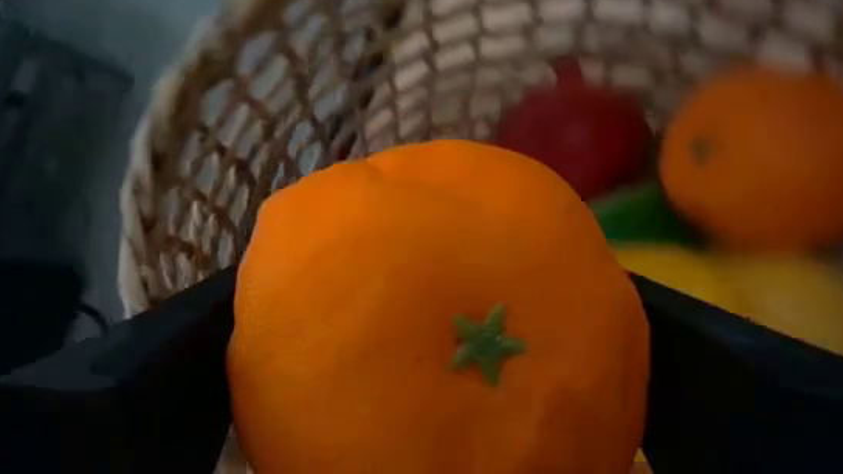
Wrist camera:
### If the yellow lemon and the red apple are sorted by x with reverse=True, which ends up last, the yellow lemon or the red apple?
The red apple.

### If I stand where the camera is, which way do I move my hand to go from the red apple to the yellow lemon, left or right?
Right.

